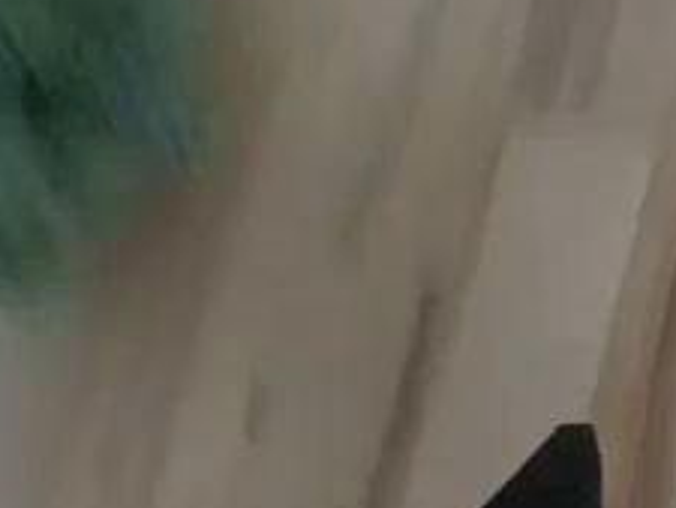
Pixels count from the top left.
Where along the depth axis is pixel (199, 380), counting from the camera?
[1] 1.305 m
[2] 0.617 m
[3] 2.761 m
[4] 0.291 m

[4]

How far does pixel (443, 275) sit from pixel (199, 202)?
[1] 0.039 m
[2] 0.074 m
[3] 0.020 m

[2]

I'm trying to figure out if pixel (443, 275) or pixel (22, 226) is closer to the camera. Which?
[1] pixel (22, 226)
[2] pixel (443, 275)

[1]

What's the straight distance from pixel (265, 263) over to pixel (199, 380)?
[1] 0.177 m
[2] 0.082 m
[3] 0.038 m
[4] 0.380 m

[3]

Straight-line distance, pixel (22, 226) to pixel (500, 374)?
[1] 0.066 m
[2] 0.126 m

[2]

